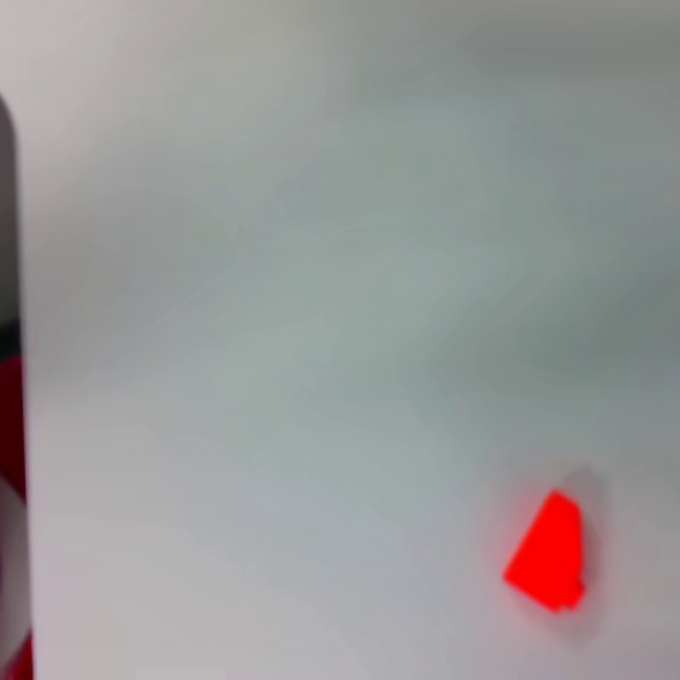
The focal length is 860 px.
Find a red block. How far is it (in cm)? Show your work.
Pixel: (544, 567)
Edges: (534, 599), (580, 518)
Size in pixels = sqrt((580 - 534)^2 + (599 - 518)^2) = 93 px
True size: about 3.0 cm
Depth = focal length * true size / size in pixels = 860 * 3.0 / 93 = 27.7 cm
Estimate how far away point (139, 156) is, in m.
0.333
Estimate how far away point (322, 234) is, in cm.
31.8
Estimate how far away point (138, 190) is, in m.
0.330
